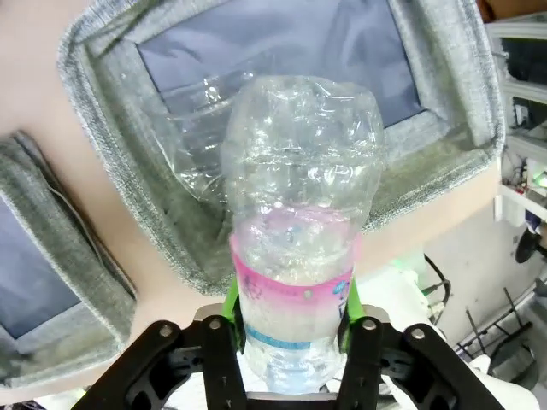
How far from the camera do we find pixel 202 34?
210 mm

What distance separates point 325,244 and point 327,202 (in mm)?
14

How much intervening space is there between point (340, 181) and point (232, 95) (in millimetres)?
174

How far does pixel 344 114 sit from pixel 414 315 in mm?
435

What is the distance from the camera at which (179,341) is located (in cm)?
10.0

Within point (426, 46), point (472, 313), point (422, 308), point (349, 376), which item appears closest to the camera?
point (349, 376)

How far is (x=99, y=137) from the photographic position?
17.0 cm

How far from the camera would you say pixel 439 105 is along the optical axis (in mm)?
254

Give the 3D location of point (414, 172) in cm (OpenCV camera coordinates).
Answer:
(12.0, -3.2, 25.3)

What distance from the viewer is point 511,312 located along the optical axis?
201.5 centimetres

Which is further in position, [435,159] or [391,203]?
[435,159]

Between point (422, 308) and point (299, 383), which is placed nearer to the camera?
point (299, 383)

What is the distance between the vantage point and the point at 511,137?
1.168 m

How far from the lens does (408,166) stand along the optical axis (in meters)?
0.265

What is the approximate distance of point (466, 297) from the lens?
1758mm

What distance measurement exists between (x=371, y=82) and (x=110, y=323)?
12.11 inches

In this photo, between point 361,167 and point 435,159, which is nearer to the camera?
point 361,167

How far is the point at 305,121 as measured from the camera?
9.3 cm

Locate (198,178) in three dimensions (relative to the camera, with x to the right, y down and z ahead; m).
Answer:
(-0.067, -0.027, 0.257)

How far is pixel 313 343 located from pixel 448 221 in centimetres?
30.6

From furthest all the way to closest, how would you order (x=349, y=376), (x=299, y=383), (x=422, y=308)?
1. (x=422, y=308)
2. (x=299, y=383)
3. (x=349, y=376)

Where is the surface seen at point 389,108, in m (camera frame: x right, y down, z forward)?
(0.103, -0.093, 0.264)

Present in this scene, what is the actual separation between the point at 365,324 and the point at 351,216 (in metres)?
0.040
